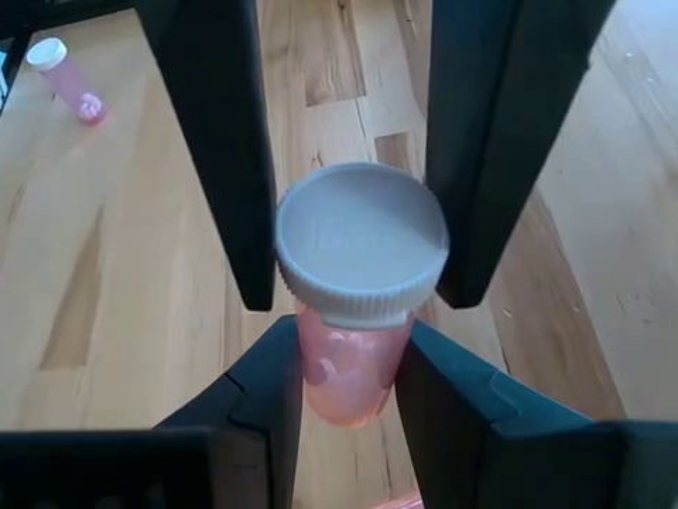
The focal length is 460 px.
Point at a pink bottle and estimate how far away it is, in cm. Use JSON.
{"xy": [48, 58], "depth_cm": 31.4}
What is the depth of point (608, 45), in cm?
29.5
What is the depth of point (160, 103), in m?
0.36
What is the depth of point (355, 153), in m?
0.29
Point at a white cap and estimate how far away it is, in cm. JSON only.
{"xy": [362, 233], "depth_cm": 6.9}
